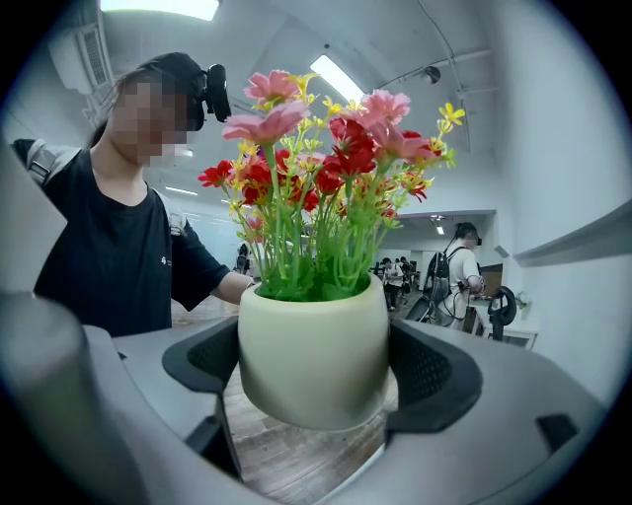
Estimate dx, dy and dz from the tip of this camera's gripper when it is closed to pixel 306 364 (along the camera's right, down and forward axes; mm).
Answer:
(4, 2, -47)

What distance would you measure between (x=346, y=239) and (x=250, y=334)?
0.08m

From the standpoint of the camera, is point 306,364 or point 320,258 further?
point 320,258

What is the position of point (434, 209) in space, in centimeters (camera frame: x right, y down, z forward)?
(201.5, -63.2, 203.3)

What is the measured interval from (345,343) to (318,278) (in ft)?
0.13

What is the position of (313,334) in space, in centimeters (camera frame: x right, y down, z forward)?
(0.0, 3.9, 6.1)

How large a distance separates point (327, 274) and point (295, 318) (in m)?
0.04

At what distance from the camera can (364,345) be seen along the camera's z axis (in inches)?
2.57

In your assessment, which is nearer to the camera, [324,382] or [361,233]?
[324,382]

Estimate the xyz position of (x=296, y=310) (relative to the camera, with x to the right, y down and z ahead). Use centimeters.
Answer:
(-0.7, 2.8, 6.3)

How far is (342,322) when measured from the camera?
6.3 cm

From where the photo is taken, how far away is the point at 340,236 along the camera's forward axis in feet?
0.29

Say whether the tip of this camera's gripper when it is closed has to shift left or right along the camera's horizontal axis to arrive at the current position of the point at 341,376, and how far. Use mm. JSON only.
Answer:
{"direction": "right", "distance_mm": 21}

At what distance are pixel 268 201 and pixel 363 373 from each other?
112 millimetres

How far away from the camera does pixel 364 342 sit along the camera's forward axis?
0.07m

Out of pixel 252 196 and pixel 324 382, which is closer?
pixel 324 382

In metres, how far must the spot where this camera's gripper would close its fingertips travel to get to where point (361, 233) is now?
0.07

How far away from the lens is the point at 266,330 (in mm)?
65

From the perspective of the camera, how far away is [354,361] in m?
0.06

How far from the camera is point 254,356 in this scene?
2.69 inches

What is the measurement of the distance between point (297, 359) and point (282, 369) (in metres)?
0.01

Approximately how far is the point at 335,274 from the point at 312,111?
2865 millimetres

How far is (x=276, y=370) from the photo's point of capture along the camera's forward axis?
0.204ft

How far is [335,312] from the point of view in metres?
0.06
